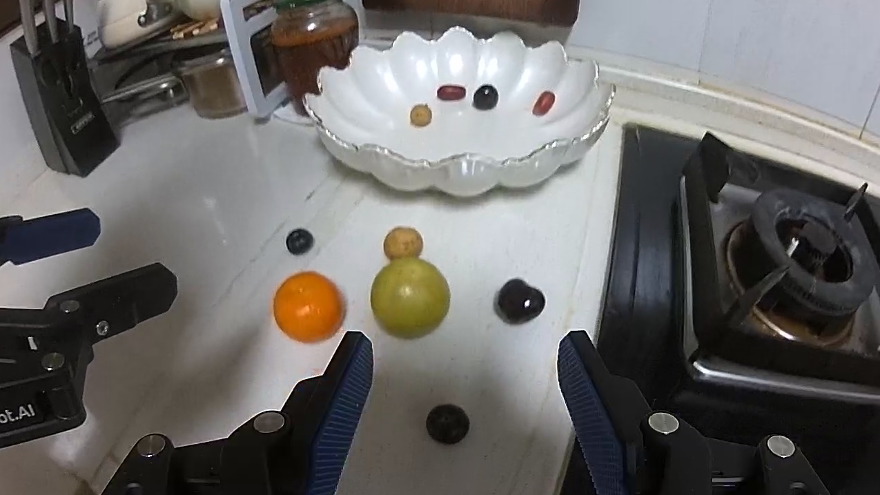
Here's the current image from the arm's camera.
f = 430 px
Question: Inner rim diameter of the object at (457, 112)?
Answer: 0.270 meters

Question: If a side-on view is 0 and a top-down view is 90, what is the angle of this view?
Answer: 46 degrees

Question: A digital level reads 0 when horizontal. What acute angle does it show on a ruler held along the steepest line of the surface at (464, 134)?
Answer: 0 degrees

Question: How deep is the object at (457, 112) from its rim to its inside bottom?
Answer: 0.061 meters

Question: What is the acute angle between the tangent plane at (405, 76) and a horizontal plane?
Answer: 53 degrees

